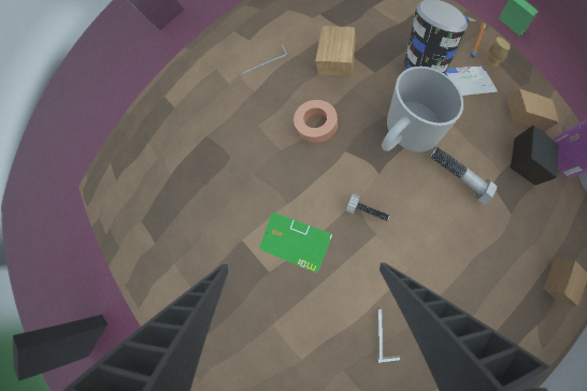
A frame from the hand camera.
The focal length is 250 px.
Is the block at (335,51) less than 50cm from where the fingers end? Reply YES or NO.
YES
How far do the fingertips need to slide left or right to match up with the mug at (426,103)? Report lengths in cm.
right: 18.2cm
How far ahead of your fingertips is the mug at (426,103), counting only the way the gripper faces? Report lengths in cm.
18.5cm
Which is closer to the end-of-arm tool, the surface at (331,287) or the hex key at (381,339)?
the surface at (331,287)
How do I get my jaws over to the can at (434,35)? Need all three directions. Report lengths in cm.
right: 16.0cm, then up: 22.4cm, then forward: 11.8cm
